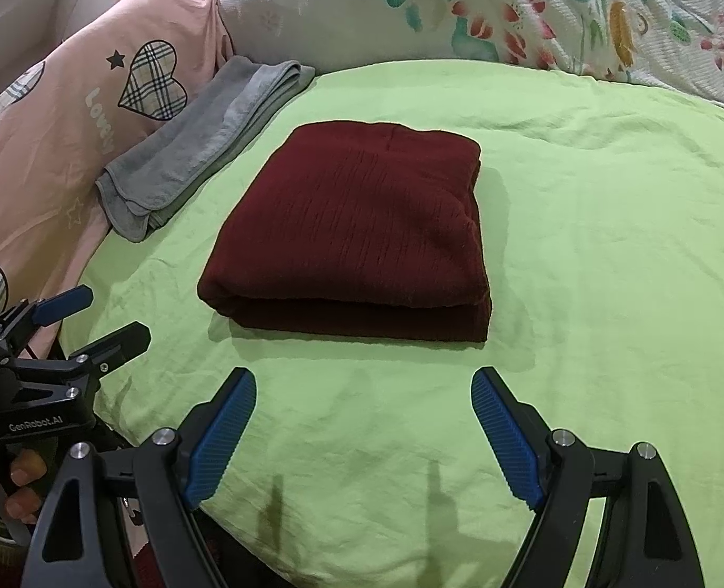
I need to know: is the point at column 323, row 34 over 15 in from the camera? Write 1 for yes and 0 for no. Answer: 1
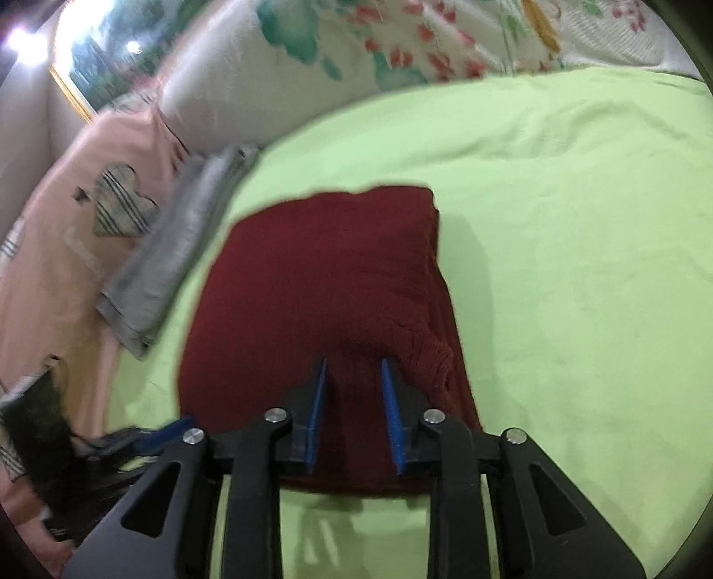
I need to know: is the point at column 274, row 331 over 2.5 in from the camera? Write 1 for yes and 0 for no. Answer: 1
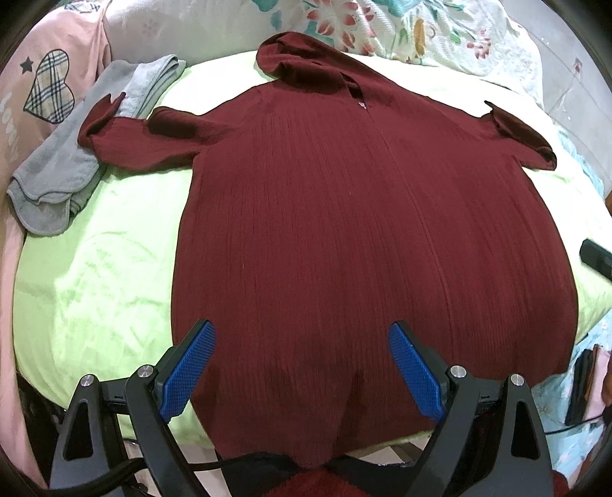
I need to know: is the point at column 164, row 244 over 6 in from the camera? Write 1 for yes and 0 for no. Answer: 1
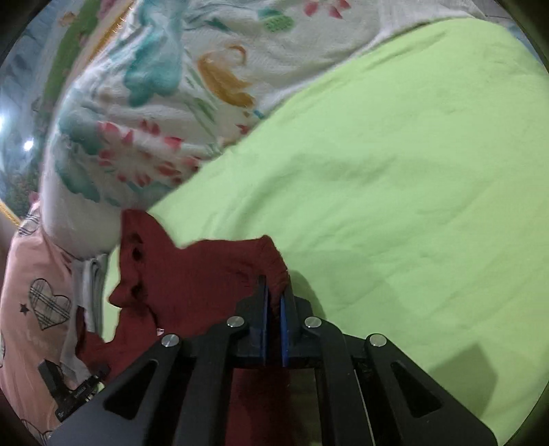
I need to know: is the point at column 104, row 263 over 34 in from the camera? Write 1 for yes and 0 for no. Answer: 0
